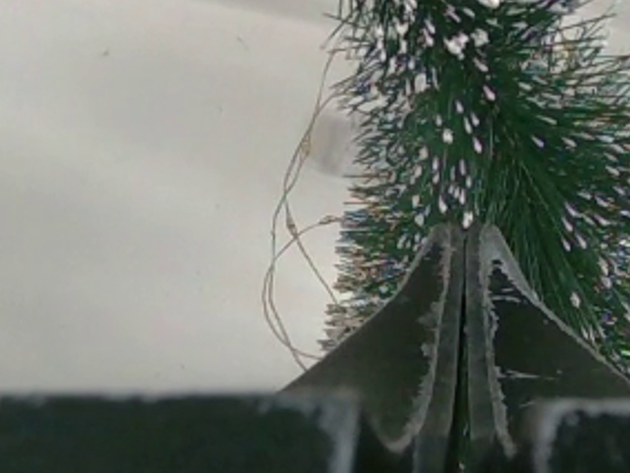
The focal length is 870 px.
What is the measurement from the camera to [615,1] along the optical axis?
1.784 feet

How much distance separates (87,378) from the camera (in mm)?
471

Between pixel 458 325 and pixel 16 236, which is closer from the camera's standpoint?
pixel 458 325

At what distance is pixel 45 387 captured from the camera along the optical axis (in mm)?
469

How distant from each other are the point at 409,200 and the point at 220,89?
0.37 m

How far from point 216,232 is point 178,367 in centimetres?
7.3

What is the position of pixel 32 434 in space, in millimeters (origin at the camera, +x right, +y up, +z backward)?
(-11, -8, -38)

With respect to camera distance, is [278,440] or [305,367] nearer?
[278,440]

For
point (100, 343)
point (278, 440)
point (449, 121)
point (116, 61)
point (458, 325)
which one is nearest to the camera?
point (278, 440)

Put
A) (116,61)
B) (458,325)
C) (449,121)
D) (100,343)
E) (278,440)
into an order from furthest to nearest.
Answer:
1. (116,61)
2. (100,343)
3. (449,121)
4. (458,325)
5. (278,440)

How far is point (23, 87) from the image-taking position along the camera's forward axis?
0.51m

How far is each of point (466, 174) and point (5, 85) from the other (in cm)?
41.2

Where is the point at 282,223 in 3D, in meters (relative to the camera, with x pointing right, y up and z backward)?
(-0.016, 0.008, -0.496)

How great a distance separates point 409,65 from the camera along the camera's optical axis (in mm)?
142

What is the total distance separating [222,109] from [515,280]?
41.2 centimetres

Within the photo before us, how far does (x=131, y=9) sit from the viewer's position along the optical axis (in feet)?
1.71

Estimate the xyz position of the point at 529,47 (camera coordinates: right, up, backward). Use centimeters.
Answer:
(3.5, 3.1, -13.9)

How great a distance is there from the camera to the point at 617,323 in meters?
0.15

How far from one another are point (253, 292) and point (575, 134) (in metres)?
0.35

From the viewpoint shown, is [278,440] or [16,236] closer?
[278,440]

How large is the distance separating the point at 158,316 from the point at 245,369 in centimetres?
5.3

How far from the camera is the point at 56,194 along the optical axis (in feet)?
1.62

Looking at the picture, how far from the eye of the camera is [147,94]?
51.0 centimetres
